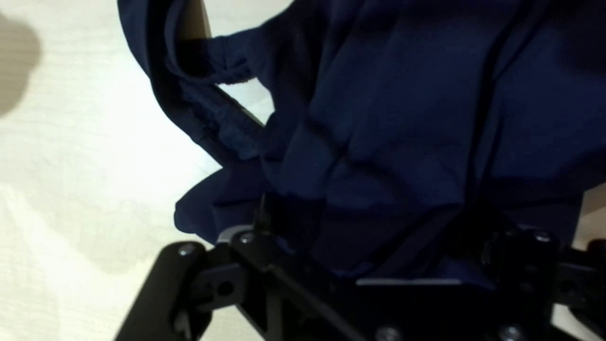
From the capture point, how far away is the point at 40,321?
0.261m

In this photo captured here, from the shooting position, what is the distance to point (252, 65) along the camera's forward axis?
0.171 meters

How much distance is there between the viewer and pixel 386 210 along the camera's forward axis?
0.152 m

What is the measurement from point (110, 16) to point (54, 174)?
0.110m

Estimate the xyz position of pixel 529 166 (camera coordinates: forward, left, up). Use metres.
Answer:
(0.153, -0.099, 0.002)

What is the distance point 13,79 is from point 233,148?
15.3 centimetres

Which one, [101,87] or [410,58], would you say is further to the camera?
[101,87]

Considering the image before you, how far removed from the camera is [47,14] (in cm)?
20.6

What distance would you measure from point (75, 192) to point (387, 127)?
0.205 meters

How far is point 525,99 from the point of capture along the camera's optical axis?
0.145 metres

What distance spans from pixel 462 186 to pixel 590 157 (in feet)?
0.181

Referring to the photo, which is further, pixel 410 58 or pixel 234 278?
pixel 410 58

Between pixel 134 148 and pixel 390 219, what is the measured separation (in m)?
0.158

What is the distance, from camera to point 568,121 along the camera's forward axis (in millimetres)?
142

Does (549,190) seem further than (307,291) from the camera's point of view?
Yes

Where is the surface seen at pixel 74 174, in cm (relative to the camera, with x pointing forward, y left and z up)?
(22.6, 15.0, -0.2)

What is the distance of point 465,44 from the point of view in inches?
5.51

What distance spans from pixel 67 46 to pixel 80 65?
1.3 centimetres

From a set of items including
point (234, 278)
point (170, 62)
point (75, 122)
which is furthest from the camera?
point (75, 122)

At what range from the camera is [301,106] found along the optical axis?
0.164 meters

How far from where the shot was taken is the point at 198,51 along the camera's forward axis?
7.44 inches

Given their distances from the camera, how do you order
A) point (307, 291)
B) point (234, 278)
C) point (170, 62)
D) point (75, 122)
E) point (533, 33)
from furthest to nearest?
point (75, 122)
point (170, 62)
point (533, 33)
point (234, 278)
point (307, 291)

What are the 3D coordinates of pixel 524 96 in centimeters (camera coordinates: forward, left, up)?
(14.5, -9.2, 3.1)
